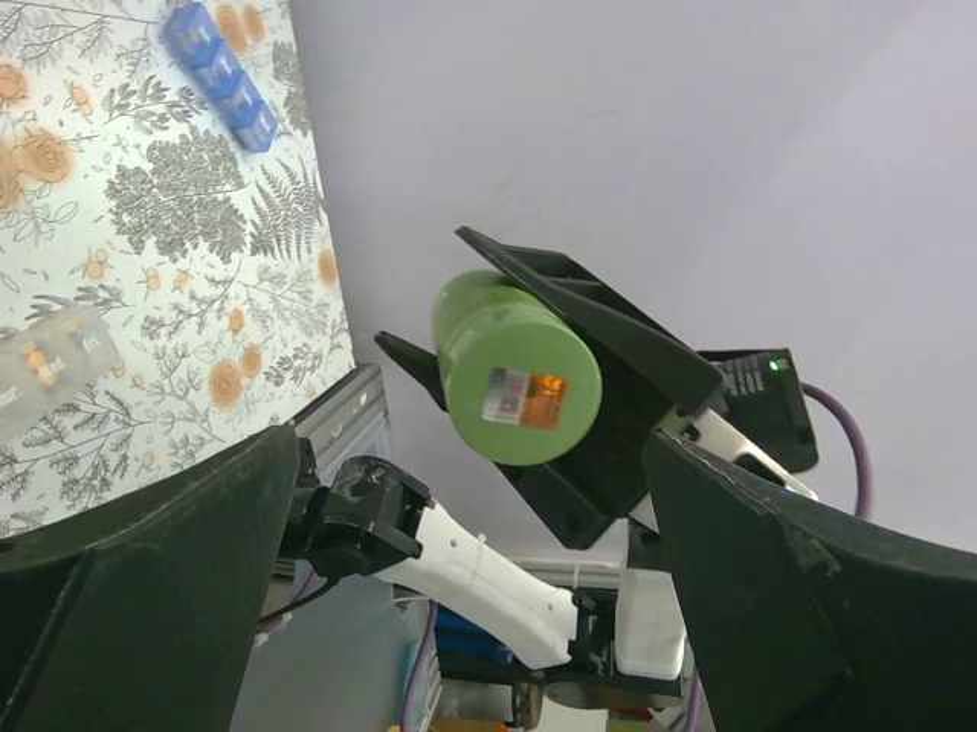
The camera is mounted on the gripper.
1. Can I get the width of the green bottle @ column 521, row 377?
I'd say 4.6 centimeters.
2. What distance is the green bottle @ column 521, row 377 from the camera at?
About 18.7 centimeters from the camera.
